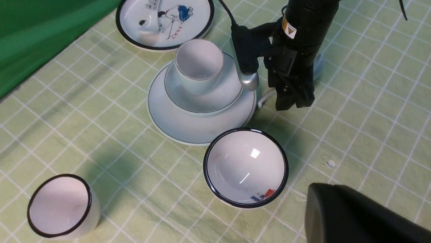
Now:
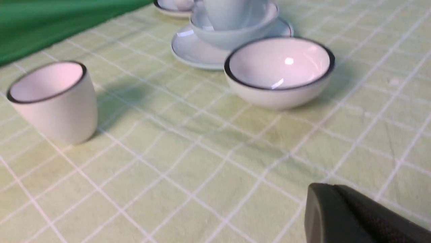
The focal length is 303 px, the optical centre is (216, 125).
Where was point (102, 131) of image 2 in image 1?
[105, 216]
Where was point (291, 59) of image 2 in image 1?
[257, 151]
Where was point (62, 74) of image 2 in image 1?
[66, 187]
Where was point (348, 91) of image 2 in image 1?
[297, 173]
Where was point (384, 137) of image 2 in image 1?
hidden
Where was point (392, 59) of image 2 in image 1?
[334, 133]
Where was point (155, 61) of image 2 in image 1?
[134, 120]
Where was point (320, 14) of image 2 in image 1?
hidden
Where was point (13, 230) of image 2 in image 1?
out of view
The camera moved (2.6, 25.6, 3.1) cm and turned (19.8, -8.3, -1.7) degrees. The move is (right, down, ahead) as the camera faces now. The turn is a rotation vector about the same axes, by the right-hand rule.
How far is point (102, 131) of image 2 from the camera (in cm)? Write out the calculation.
Match in image 1: (105, 216)
Lens distortion: small
Corrected for the turn = (105, 216) rotated by (-19.8, 8.3, 1.7) degrees = (133, 338)
Parallax in y = 338 - 131 = 207 px
Pixels from centre = 338 - 125 = 213 px
Depth = (focal length × move down - pixels from centre × move ahead) / parallax = (303 × 25.6 - 213 × 3.1) / 207 = (7756.8 - 660.3) / 207 = 7096.5 / 207 = 34.3 cm
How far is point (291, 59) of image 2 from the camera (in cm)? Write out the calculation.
Match in image 1: (257, 151)
Lens distortion: small
Corrected for the turn = (257, 151) rotated by (-19.8, 8.3, 1.7) degrees = (307, 270)
Parallax in y = 270 - 59 = 211 px
Pixels from centre = 270 - 125 = 145 px
Depth = (focal length × move down - pixels from centre × move ahead) / parallax = (303 × 25.6 - 145 × 3.1) / 211 = (7756.8 - 449.5) / 211 = 7307.3 / 211 = 34.6 cm
